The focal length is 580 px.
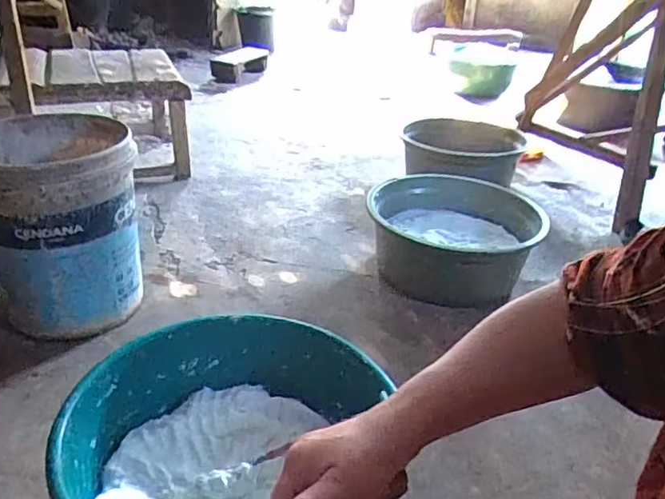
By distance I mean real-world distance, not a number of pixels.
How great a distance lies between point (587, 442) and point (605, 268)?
2.120 feet

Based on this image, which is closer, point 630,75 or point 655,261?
point 655,261

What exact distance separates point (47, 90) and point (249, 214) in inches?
25.25

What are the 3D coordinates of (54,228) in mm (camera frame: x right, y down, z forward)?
(-485, -37, 995)

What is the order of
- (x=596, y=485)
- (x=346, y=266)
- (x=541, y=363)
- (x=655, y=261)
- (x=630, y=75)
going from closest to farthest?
(x=655, y=261) < (x=541, y=363) < (x=596, y=485) < (x=346, y=266) < (x=630, y=75)

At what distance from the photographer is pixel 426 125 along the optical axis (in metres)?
1.81

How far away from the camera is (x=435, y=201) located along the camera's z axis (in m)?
1.50

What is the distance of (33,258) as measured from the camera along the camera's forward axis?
3.397ft

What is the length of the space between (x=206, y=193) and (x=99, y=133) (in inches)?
23.30

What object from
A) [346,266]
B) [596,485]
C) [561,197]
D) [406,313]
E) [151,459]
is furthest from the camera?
[561,197]

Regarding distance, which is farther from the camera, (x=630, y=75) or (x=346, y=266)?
(x=630, y=75)

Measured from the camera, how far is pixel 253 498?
0.76m

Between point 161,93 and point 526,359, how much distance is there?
1590 millimetres

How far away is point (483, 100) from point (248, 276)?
6.139ft

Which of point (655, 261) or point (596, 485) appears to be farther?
point (596, 485)

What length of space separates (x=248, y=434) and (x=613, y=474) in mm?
565

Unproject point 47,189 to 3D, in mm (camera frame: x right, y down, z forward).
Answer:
(-468, -98, 935)

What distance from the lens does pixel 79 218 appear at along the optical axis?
101.1 centimetres

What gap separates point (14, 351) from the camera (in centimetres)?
108.7

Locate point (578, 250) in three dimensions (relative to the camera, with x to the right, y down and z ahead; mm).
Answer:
(646, 3, 1536)

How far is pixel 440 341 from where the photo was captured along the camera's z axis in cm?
118.6

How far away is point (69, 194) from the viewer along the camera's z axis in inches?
38.22

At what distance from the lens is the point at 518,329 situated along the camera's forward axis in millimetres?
425
